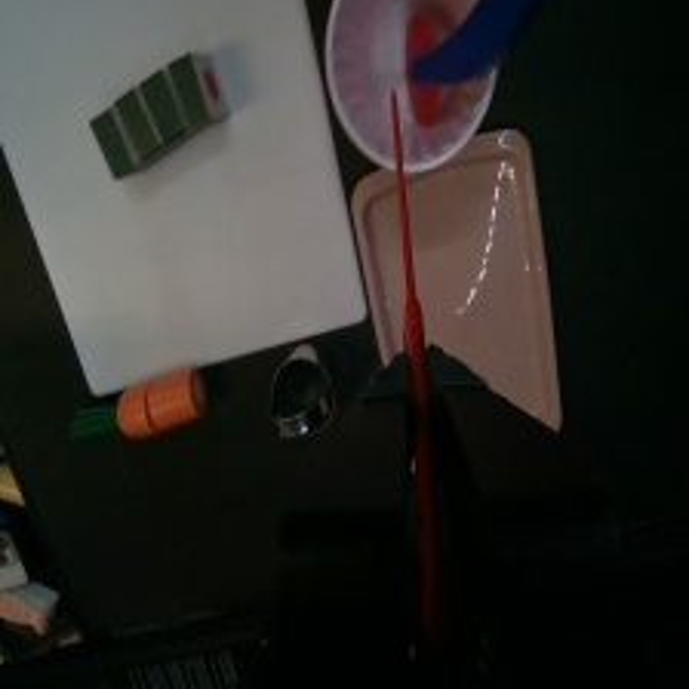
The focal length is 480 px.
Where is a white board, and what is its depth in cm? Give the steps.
Location: (238, 241)
Endpoints: (13, 168), (324, 106)
Size in pixels = sqrt((324 - 13)^2 + (168 - 106)^2) = 317 px
Physical size: about 25.4 cm
Distance = focal length * physical size / size in pixels = 480 * 25.4 / 317 = 38.5 cm
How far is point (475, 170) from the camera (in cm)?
37.9
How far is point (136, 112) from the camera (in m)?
0.34
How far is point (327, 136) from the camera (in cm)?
37.5
